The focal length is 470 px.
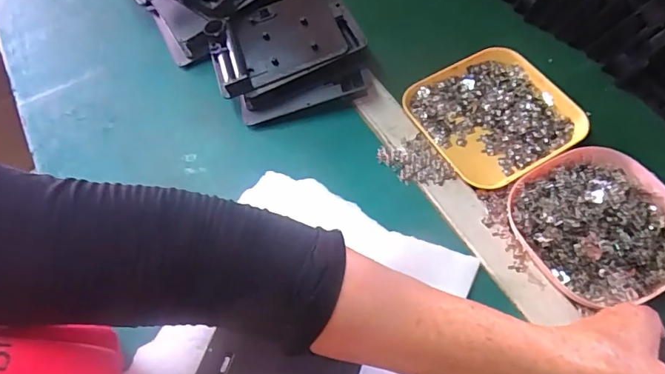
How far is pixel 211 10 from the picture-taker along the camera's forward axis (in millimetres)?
524

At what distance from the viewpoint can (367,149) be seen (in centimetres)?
45.8

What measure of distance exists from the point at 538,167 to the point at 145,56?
17.13 inches

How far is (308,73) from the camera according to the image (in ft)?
1.57

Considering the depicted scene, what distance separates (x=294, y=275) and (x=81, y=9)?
523mm

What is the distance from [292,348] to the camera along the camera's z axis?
0.27 meters

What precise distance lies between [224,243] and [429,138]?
0.26 meters

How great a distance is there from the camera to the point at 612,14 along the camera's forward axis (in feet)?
1.45

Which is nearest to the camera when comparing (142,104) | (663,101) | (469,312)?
(469,312)

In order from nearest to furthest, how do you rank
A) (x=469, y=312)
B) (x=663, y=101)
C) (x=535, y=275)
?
(x=469, y=312), (x=535, y=275), (x=663, y=101)

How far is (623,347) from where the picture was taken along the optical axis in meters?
0.24

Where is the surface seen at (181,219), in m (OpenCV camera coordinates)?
(-0.078, 0.017, 0.255)

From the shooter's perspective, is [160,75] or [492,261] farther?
[160,75]

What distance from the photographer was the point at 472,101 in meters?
0.48

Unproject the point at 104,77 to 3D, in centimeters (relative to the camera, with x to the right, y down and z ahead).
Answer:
(-24.6, -11.8, 53.8)

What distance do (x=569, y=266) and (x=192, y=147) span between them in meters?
0.37

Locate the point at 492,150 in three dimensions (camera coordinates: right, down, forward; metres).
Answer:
(0.156, -0.035, 0.449)

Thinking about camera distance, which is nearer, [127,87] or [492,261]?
[492,261]

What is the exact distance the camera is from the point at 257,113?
0.48 meters

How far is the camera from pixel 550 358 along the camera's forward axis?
0.759ft

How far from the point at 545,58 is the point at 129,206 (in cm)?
45.5

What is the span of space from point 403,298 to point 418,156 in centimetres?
20.9

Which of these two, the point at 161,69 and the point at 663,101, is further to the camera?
the point at 161,69
